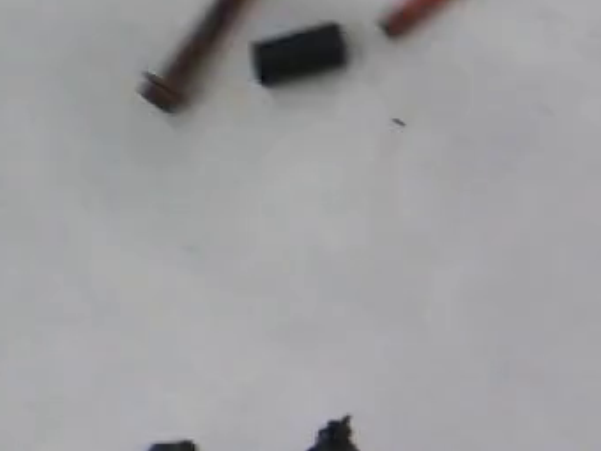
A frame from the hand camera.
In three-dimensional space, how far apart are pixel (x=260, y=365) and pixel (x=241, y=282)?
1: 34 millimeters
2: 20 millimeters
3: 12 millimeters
1
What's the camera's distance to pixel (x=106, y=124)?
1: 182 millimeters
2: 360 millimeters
2
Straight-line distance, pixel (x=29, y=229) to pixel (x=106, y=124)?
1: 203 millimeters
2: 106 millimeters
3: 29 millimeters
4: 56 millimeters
4
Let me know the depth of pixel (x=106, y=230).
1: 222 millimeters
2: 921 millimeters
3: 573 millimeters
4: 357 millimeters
4
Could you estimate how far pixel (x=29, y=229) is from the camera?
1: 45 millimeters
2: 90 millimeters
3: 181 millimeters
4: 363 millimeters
4
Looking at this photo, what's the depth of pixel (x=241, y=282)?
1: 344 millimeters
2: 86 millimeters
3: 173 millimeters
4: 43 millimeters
1
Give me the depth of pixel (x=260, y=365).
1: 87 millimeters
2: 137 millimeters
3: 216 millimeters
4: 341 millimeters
4
